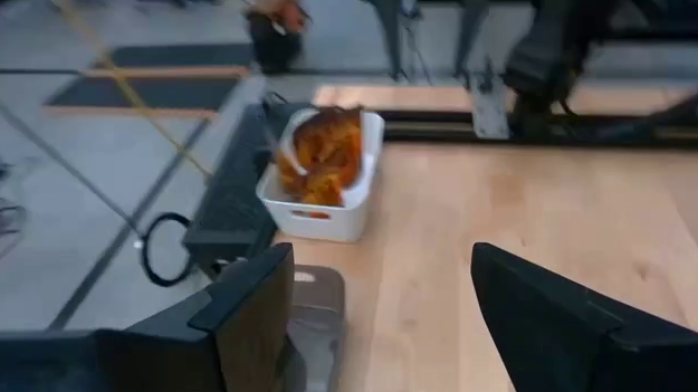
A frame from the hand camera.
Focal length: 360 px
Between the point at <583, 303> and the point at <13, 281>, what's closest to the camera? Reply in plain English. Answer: I'd say the point at <583, 303>.
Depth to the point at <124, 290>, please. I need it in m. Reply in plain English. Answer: That's 1.45 m.
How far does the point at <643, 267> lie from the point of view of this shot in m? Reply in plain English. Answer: 0.42 m.
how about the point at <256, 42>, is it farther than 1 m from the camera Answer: Yep.
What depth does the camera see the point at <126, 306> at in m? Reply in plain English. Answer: The depth is 1.40 m.
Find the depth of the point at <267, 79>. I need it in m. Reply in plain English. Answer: About 2.47 m.
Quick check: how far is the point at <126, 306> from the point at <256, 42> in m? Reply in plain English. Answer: 1.75 m
